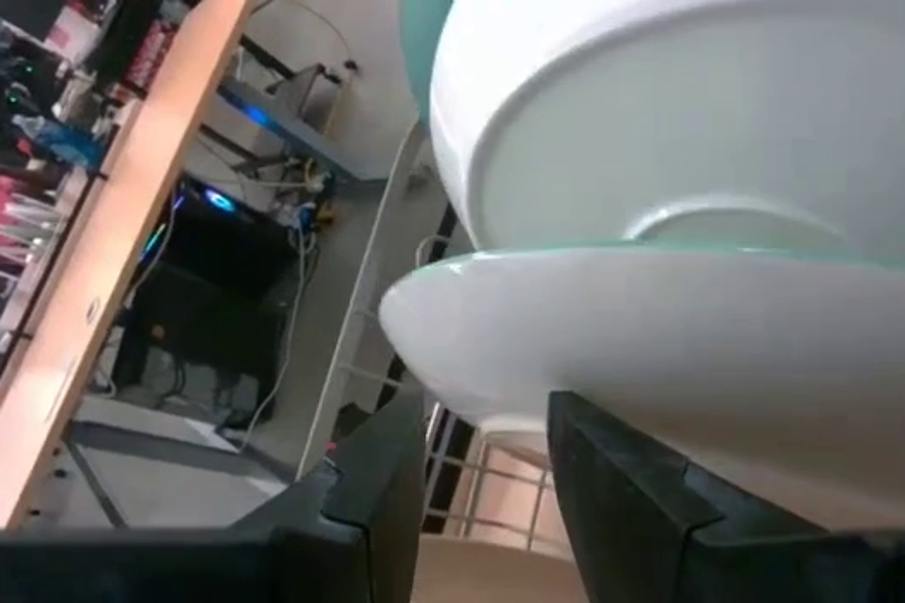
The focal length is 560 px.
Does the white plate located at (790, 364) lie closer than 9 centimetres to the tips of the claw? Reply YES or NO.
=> YES
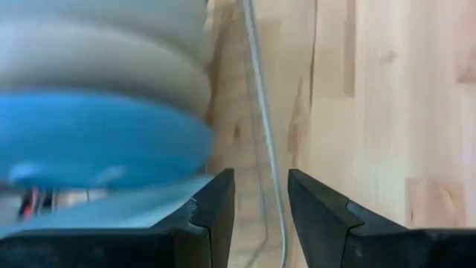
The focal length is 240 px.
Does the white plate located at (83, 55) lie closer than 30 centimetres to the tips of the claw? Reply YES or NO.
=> YES
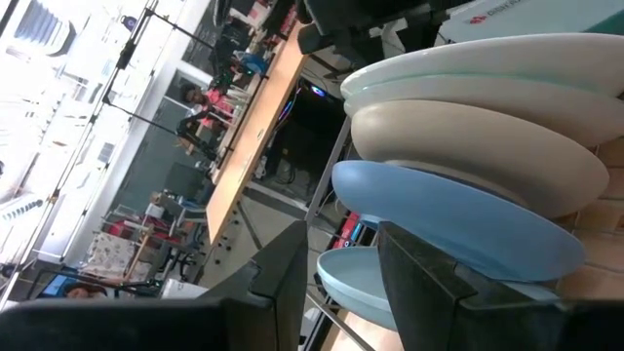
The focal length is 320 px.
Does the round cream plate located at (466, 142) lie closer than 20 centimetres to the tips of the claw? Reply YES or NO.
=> YES
